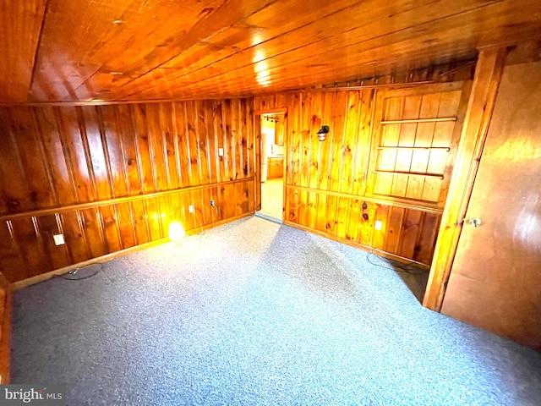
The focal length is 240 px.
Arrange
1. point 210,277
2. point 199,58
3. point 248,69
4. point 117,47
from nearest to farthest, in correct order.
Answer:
point 117,47, point 199,58, point 248,69, point 210,277

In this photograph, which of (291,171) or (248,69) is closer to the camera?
(248,69)

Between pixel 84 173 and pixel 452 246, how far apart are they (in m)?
3.88

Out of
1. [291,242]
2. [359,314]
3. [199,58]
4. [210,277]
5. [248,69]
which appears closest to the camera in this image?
[199,58]

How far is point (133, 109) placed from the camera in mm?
2994

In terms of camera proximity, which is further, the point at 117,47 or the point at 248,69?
the point at 248,69

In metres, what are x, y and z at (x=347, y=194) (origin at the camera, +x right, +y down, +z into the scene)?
(1.10, -0.13, 3.37)

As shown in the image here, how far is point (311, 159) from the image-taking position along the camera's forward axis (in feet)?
12.1

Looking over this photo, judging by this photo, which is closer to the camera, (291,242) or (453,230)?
(453,230)

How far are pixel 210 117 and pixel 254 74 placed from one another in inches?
79.3

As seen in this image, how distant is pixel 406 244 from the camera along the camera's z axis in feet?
9.70

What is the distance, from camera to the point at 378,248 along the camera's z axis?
126 inches

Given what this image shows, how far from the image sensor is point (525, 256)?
169cm

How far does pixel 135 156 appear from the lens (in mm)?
3119

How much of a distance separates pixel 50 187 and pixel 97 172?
0.46 m

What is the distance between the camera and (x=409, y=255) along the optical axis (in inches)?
116

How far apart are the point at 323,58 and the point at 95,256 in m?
3.38

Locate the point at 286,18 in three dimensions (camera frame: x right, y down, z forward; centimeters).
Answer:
(6, -69, 88)

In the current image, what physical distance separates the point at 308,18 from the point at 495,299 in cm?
240

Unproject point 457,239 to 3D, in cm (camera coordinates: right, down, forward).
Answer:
(155, 30, 195)

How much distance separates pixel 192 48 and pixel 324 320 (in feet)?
7.04

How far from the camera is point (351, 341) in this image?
184cm

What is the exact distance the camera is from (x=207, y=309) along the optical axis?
7.18 ft
